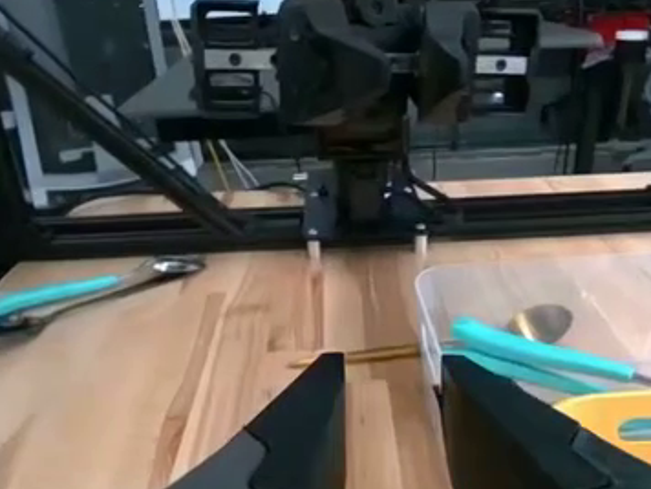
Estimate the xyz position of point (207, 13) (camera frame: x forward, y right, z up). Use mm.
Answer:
(301, -58, 114)

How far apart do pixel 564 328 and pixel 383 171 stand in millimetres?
246

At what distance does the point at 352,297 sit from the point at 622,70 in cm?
207.3

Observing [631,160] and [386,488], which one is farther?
[631,160]

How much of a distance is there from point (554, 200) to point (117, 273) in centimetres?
47.1

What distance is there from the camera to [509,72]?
321 millimetres

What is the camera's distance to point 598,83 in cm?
240.3

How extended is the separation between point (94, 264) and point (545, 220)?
0.464 m

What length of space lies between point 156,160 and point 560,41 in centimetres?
67.6

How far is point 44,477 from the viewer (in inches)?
13.57

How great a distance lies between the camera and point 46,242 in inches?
24.20

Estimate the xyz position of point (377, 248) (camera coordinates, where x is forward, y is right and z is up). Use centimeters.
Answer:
(60.6, 5.4, -0.4)

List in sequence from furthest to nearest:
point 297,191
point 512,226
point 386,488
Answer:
point 297,191 → point 512,226 → point 386,488

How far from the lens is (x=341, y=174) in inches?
23.30

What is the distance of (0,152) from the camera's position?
57.8 centimetres

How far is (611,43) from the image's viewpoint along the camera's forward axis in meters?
2.159

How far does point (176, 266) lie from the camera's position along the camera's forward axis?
56.7 cm

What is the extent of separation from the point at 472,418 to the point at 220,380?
356mm

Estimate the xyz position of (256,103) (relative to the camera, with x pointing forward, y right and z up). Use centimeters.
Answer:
(31.6, -3.6, 7.3)

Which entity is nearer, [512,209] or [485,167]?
[512,209]

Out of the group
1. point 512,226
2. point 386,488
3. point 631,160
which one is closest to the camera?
point 386,488

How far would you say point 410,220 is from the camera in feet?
1.980

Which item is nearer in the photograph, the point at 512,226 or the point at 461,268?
the point at 461,268
